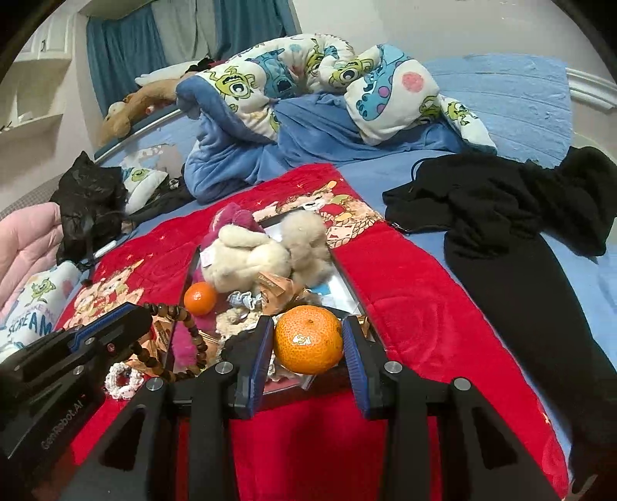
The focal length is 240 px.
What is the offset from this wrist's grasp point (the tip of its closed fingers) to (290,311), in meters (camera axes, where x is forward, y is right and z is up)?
(-0.006, -0.010, 0.010)

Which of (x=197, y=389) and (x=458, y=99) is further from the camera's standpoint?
(x=458, y=99)

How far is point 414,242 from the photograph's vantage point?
1.071ft

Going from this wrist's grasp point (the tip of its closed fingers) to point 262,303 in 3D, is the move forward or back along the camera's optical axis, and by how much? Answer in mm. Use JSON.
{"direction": "forward", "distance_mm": 108}

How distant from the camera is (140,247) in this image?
2.036 ft

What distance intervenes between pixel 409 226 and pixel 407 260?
0.092 meters

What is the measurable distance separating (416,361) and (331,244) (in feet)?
0.725

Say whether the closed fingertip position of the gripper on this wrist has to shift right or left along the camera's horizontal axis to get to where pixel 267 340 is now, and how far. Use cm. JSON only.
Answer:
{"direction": "left", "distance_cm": 1.9}

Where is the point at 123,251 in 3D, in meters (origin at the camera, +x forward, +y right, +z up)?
(0.635, -0.629, 0.033)

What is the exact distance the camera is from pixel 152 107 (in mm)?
932

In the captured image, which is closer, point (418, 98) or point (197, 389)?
point (197, 389)

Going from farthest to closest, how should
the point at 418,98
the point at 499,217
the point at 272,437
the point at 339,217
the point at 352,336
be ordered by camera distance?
the point at 418,98 > the point at 339,217 > the point at 499,217 > the point at 272,437 > the point at 352,336

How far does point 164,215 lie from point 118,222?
0.270 m

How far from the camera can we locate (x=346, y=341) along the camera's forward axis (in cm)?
10.5

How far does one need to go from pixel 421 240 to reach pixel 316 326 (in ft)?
0.909

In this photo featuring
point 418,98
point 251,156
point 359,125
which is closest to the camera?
point 418,98

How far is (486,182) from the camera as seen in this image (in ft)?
0.830

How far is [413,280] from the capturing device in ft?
0.812

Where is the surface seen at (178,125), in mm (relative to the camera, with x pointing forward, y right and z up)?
(1019, -718, 760)

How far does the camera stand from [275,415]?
0.576ft

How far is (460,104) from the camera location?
59.1 cm

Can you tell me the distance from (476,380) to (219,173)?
0.890 m

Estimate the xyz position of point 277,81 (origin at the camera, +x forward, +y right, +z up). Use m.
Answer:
(0.763, -0.120, 0.735)

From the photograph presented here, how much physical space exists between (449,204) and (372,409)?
0.371 metres

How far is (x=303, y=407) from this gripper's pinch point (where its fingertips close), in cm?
10.1

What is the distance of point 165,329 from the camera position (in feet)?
0.794

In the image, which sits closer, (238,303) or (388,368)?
(388,368)
